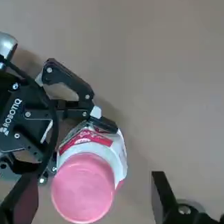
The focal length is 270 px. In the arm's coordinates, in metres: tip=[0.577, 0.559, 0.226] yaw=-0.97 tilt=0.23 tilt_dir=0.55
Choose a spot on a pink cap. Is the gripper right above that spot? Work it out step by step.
Pink cap: pixel (83, 187)
Spot straight below the gripper: (97, 174)
Gap right in the image: about -0.009 m
Gap up in the image: about -0.007 m
Image right, in the arm's axes = (cos(yaw), sin(yaw)) = (cos(-0.97), sin(-0.97)) = (0.565, -0.825)
Image up, in the arm's axes = (-sin(yaw), cos(yaw)) = (0.825, 0.565)
Move = gap right * image right + gap up * image up = -0.009 * (0.565, -0.825) + (-0.007) * (0.825, 0.565) = (-0.011, 0.003) m
Target = tip + move = (0.577, 0.559) + (-0.011, 0.003) = (0.566, 0.562) m
Length of the move = sqrt((-0.011)^2 + 0.003^2) = 0.011 m
Lined up (within 0.02 m)? 0.011 < 0.02, so yes
